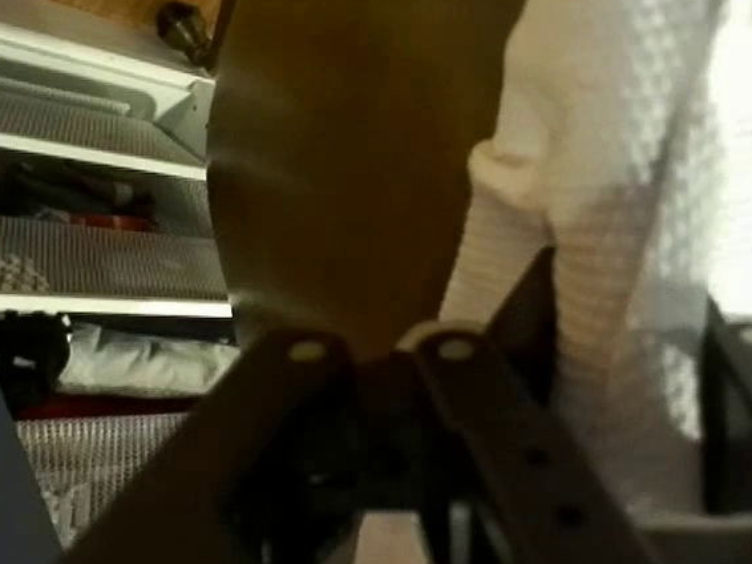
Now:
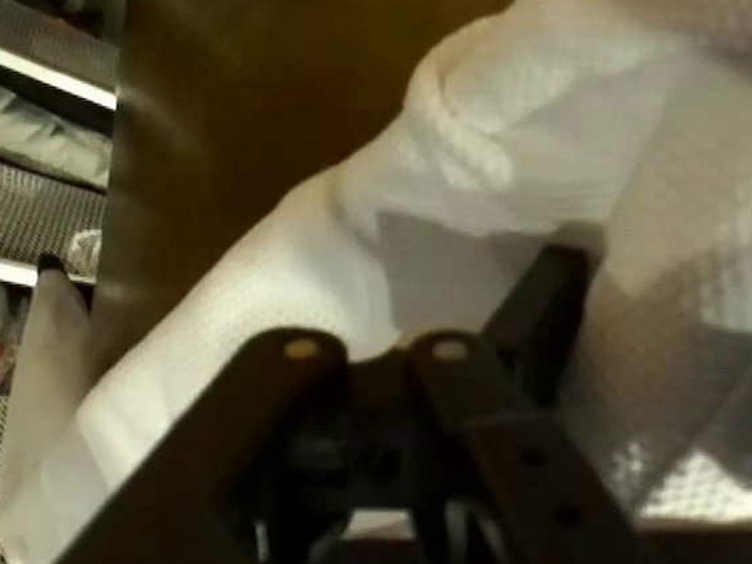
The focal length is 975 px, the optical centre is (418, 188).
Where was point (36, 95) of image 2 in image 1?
[125, 324]
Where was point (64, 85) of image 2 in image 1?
[152, 310]
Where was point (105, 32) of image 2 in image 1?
[165, 217]
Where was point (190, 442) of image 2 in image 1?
on the gripper
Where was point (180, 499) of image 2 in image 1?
on the gripper
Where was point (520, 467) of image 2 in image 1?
on the gripper
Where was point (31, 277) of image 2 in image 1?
hidden
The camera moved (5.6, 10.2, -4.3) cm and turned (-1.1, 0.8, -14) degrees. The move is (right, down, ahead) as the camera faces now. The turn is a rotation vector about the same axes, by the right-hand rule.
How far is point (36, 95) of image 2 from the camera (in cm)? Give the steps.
Same point in image 1: (125, 324)
Lens distortion: small
With the camera's turn undone = (125, 324) rotated by (1.1, -0.8, 14) degrees = (89, 229)
Disparity in y = 229 - 95 = 134 px
Pixels from centre = 229 - 188 = 41 px
Depth = (focal length × move down - pixels from centre × move ahead) / disparity = (975 × 10.2 - 41 × (-4.3)) / 134 = (9945 - (-176.3)) / 134 = 10121.3 / 134 = 75.5 cm
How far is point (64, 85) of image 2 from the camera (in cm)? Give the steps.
Same point in image 1: (152, 310)
Lens distortion: small
With the camera's turn undone = (152, 310) rotated by (1.1, -0.8, 14) degrees = (118, 222)
Disparity in y = 222 - 85 = 137 px
Pixels from centre = 222 - 188 = 34 px
Depth = (focal length × move down - pixels from centre × move ahead) / disparity = (975 × 10.2 - 34 × (-4.3)) / 137 = (9945 - (-146.2)) / 137 = 10091.2 / 137 = 73.7 cm
